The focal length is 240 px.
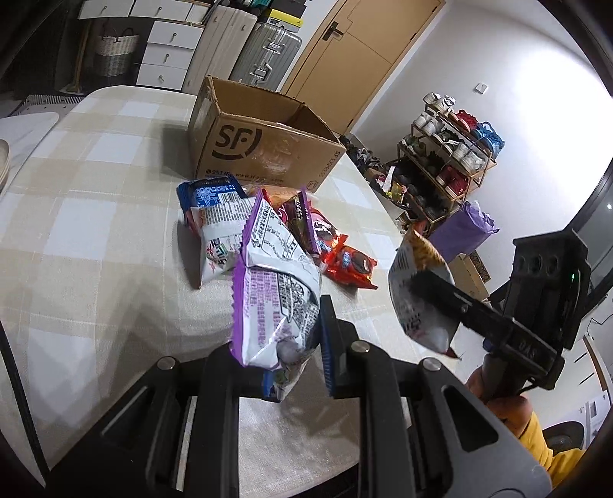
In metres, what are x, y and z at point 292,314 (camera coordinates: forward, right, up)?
(0.088, -0.004, -0.025)

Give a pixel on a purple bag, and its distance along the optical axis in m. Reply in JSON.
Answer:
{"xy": [276, 291], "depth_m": 0.088}

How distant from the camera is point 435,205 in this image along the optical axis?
8.123 ft

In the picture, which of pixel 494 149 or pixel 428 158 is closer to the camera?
pixel 494 149

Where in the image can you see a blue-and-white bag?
(215, 215)

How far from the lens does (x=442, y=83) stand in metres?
2.239

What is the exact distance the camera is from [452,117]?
6.910ft

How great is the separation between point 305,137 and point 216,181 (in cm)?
14.8

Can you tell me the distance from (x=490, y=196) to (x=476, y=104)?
1.232 meters

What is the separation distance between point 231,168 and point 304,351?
11.82 inches

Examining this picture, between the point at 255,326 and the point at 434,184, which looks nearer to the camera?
the point at 255,326

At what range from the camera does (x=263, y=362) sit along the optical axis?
0.071 metres

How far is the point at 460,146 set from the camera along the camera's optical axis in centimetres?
204.2

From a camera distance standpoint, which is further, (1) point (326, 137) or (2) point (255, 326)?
(1) point (326, 137)

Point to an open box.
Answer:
[264,149]

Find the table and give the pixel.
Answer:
[77, 230]

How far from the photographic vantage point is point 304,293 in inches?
3.92

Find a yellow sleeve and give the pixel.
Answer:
(538,445)

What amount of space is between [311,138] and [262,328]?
1.079 feet

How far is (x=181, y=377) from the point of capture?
0.214ft

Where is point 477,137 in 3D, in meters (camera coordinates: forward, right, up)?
(1.891, 1.948, 1.260)

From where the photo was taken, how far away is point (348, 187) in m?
0.594
